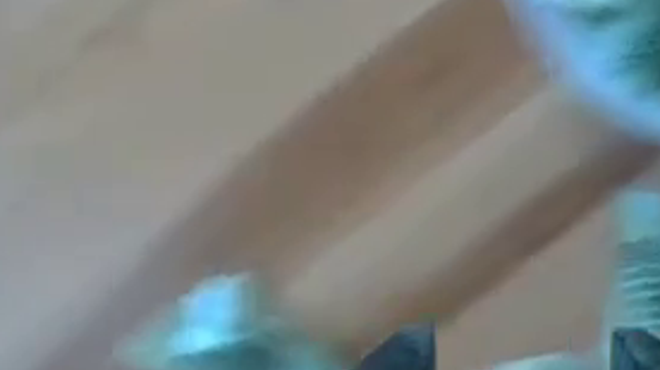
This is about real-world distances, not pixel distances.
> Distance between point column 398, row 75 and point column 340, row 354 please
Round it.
about 4in
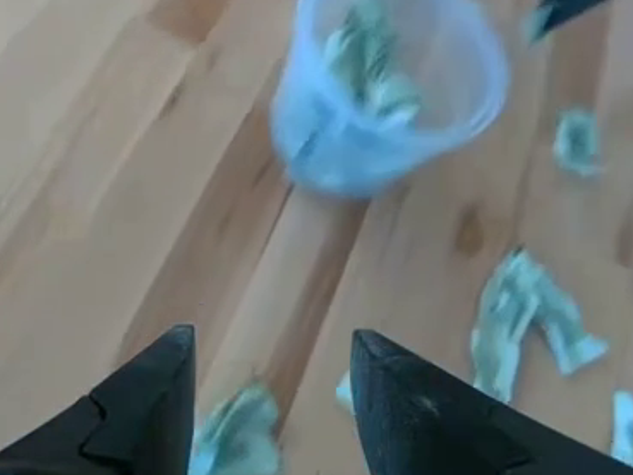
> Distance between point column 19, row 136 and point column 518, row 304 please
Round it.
about 11in
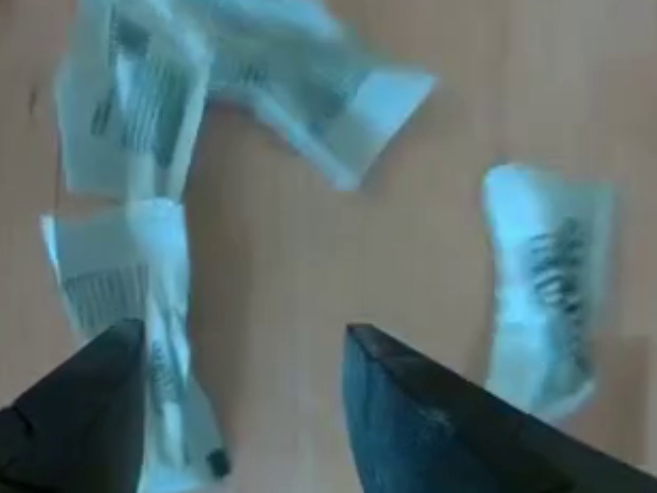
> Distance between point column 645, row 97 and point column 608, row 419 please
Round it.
about 3in
